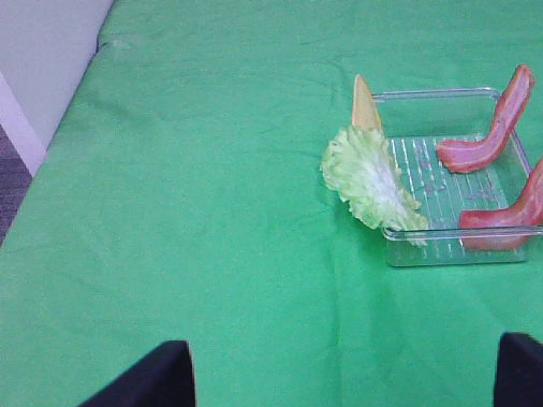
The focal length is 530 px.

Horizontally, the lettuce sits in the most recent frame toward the right.
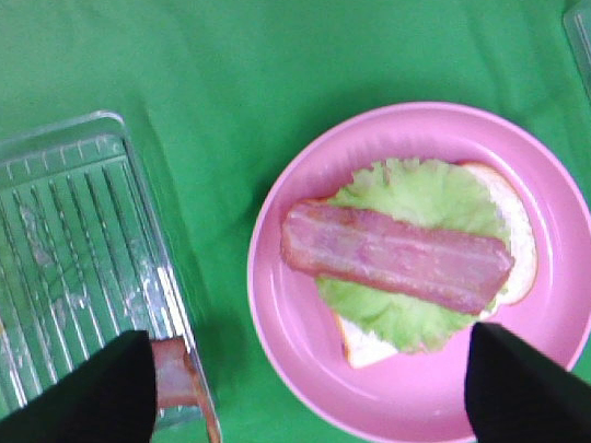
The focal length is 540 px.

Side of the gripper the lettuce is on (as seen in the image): right
